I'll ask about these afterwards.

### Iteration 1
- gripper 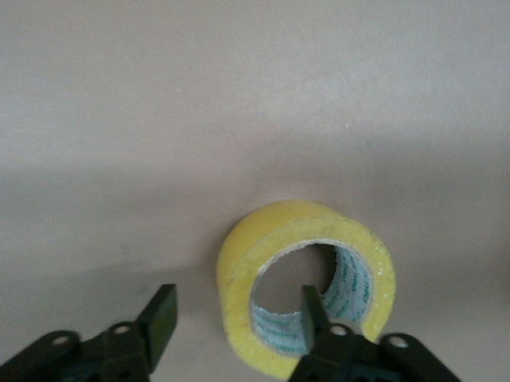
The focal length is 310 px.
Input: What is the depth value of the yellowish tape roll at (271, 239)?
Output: About 16.7 centimeters.
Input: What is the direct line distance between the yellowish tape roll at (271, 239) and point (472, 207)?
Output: About 19.1 centimeters.

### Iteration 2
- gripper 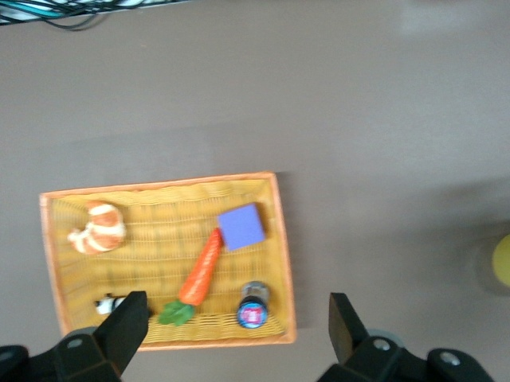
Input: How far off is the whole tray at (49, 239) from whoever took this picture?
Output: About 51.6 centimeters.
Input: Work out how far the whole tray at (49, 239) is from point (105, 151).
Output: About 17.7 centimeters.
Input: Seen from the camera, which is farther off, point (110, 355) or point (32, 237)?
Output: Point (32, 237).

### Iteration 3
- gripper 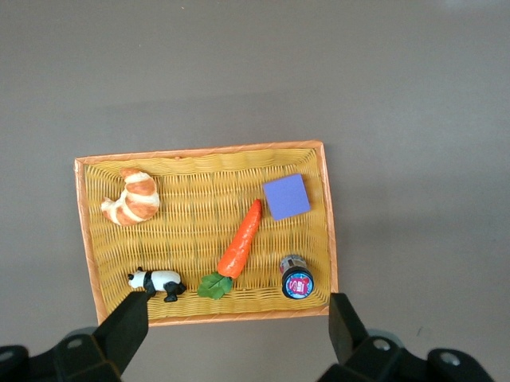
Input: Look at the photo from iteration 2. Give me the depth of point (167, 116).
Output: About 55.9 centimeters.
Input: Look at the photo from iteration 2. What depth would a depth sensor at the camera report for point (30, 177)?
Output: About 57.9 centimeters.
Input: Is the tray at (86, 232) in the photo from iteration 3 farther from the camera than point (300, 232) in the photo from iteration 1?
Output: Yes.
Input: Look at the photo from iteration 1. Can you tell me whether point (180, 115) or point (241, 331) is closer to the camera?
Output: Point (241, 331).
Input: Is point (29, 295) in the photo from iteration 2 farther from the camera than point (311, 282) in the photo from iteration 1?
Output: Yes.
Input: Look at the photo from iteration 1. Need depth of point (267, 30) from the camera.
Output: About 19.8 centimeters.
